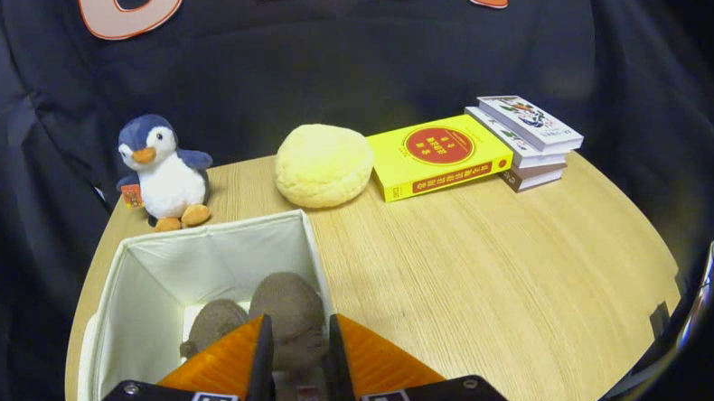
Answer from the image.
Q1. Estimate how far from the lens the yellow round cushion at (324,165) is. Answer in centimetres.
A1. 44.3 cm

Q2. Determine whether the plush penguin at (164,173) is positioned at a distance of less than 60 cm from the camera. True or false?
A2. true

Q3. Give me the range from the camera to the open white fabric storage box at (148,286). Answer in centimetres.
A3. 25.3 cm

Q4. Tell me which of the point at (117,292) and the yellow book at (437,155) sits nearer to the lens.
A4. the point at (117,292)

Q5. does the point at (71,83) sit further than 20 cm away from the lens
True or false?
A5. true

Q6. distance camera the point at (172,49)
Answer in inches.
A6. 19.1 in

